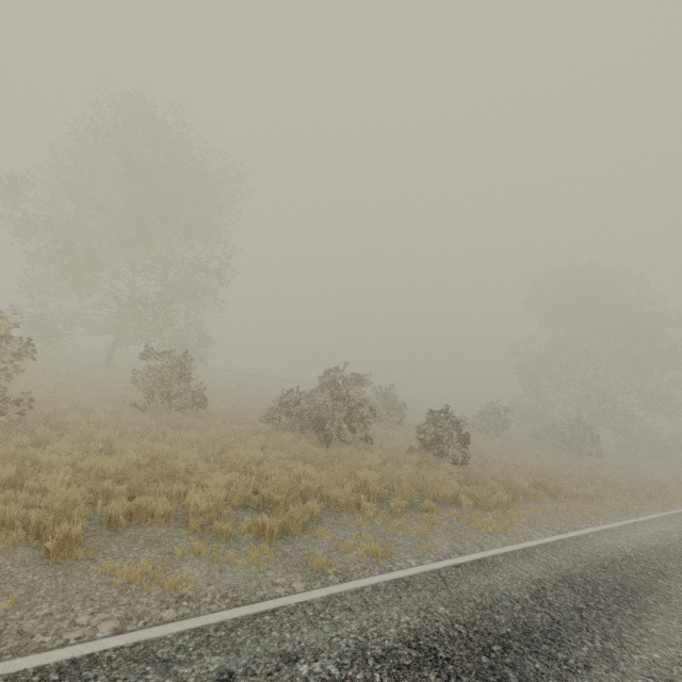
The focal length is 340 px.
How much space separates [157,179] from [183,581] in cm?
2257

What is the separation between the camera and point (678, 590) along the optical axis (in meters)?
6.54

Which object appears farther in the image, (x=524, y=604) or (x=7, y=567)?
(x=524, y=604)

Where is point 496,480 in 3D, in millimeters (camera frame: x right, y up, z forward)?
(6408, -5748, 14094)

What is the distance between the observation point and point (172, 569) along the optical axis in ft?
16.0

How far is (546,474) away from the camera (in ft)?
45.9

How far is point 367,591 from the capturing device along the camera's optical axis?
490 centimetres

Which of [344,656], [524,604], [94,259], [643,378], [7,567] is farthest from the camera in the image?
[643,378]

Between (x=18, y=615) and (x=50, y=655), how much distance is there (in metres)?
0.97

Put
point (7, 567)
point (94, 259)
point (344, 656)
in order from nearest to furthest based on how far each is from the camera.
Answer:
point (344, 656), point (7, 567), point (94, 259)

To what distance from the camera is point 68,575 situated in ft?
14.4

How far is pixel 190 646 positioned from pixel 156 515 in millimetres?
3008

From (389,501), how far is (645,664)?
557cm

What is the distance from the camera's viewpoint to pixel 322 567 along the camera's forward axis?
5.51m

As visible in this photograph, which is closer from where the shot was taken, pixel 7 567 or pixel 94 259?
pixel 7 567

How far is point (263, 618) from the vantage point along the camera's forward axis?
404 cm

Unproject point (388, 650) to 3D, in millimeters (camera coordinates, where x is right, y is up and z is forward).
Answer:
(534, -3484, 3838)

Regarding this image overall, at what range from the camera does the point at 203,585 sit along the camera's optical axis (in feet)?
15.3

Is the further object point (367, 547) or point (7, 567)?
point (367, 547)

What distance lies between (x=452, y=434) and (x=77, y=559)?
12908 millimetres

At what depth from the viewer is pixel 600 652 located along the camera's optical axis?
439 cm
